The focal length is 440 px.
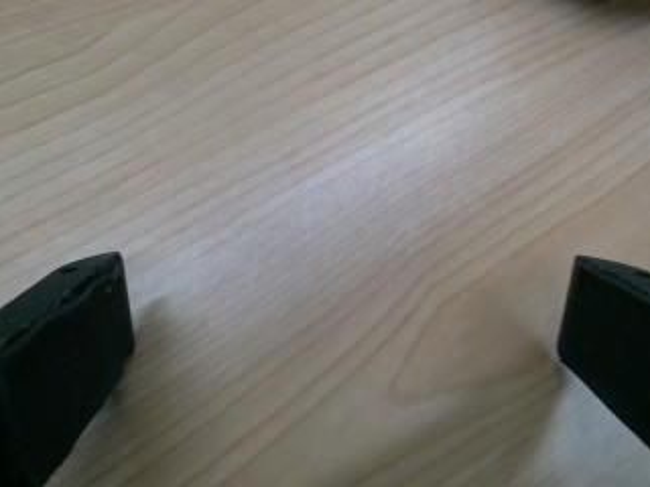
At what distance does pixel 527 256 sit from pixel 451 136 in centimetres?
3.8

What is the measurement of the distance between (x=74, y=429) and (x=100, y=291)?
2.2cm

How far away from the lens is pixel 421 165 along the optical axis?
119 millimetres

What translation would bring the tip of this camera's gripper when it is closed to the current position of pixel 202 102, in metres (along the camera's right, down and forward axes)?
(-0.037, -0.047, 0.008)

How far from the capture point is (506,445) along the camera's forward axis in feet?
0.31

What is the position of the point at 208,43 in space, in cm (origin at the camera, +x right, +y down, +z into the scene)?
(-3.5, -6.0, 13.0)

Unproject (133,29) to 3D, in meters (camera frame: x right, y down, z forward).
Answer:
(-0.059, -0.065, 0.131)

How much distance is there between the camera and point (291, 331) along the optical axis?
3.91 inches

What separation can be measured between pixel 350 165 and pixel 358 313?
4.0cm

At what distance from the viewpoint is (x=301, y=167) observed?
11.6 cm

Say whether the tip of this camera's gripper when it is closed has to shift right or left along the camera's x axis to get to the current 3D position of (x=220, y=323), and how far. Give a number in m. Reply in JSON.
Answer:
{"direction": "left", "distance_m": 0.026}

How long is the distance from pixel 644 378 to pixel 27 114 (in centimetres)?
15.0

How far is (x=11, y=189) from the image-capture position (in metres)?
0.11

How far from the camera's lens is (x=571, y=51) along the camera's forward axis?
0.14 meters

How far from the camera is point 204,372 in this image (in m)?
0.09

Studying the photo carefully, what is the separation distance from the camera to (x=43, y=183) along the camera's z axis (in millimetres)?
108

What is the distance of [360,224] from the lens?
111 mm

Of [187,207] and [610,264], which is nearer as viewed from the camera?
[610,264]

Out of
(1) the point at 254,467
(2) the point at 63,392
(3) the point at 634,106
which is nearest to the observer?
(2) the point at 63,392

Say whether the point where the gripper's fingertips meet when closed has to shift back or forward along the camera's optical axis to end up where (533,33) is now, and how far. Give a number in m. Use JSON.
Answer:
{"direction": "forward", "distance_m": 0.027}

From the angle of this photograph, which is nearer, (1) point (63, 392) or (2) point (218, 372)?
(1) point (63, 392)

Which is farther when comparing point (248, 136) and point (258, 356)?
point (248, 136)

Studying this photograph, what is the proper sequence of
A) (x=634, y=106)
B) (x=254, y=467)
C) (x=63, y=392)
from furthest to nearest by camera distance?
(x=634, y=106) → (x=254, y=467) → (x=63, y=392)

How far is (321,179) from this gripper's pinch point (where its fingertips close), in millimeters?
25

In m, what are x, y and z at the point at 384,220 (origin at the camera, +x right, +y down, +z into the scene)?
(0.015, -0.006, 0.112)

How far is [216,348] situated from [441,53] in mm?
107

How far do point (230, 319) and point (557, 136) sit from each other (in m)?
0.10
